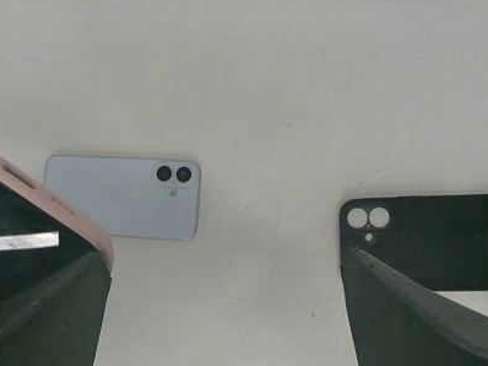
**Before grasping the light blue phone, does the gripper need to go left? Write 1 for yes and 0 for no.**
1

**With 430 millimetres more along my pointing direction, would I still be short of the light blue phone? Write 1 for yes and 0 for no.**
0

